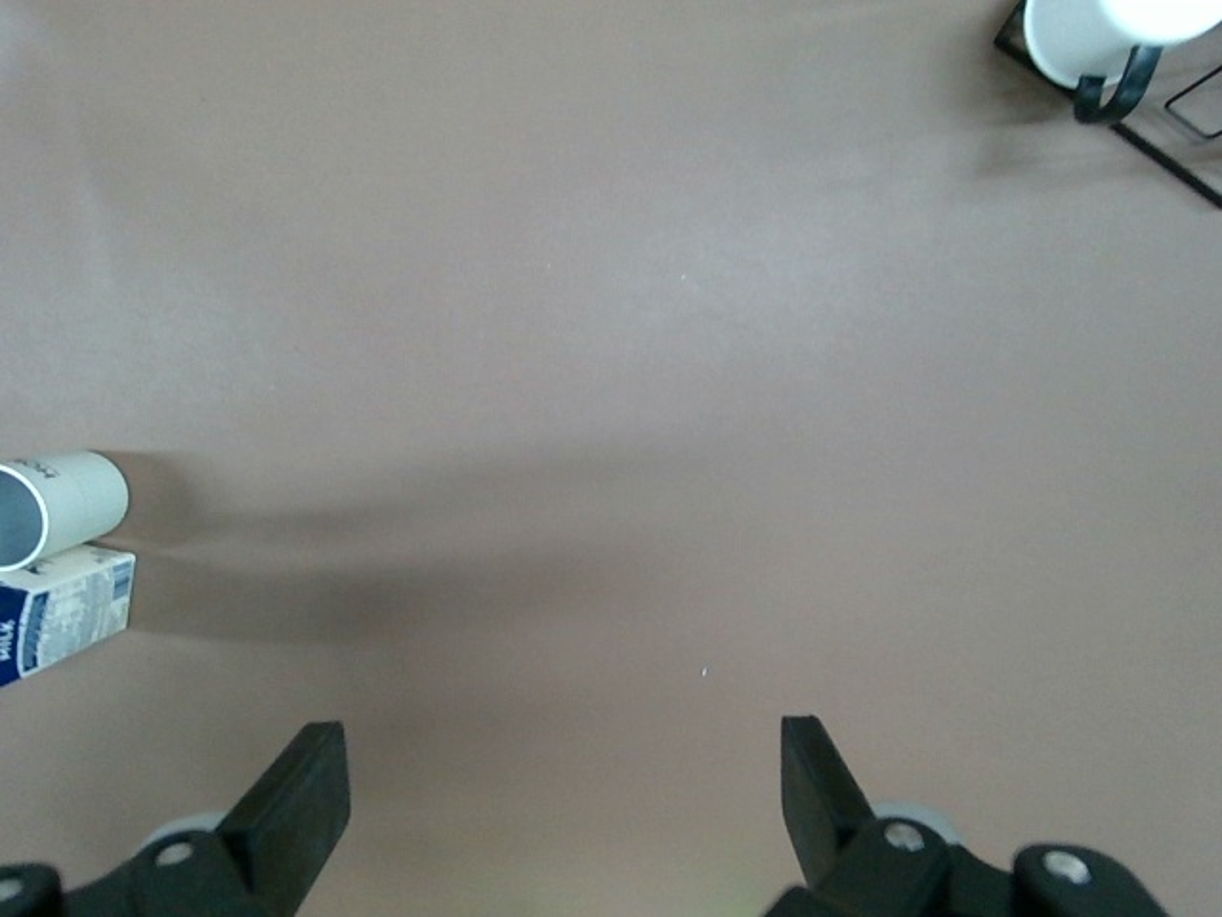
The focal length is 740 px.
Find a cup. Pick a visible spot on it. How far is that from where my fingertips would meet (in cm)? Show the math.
Where the fingertips would meet: pixel (567, 730), depth: about 16.4 cm
Cup: pixel (62, 501), depth: about 55.3 cm
Ahead = object depth - fingertip depth = 55.3 - 16.4 = 38.9 cm
Right of the fingertips: about -40.8 cm
Down from the fingertips: about -3.0 cm
Straight-line distance = sqrt(ahead^2 + right^2 + down^2) = sqrt(38.9^2 + (-40.8)^2 + (-3.0)^2) = 56.5 cm
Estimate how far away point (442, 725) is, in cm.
65.9
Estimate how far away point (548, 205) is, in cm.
58.3
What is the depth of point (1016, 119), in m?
0.557
